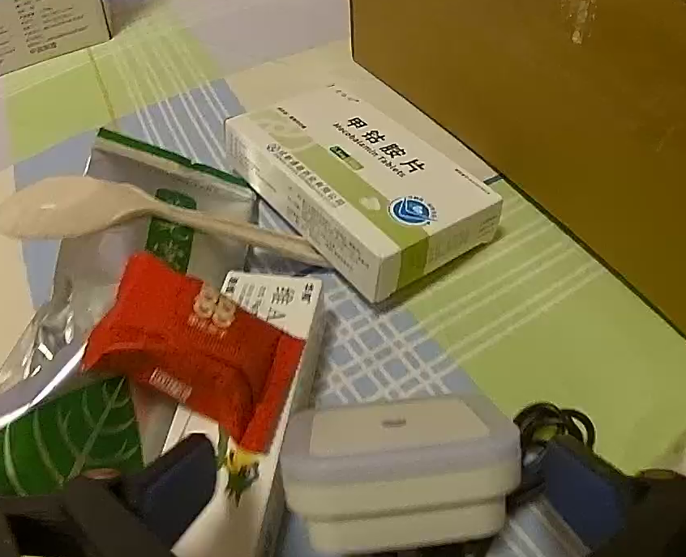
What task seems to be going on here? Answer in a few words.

Picking up or sorting items on a table

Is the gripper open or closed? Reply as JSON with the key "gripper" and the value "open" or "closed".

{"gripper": "open"}

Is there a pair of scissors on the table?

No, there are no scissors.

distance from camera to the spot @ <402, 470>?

11.6 centimetres

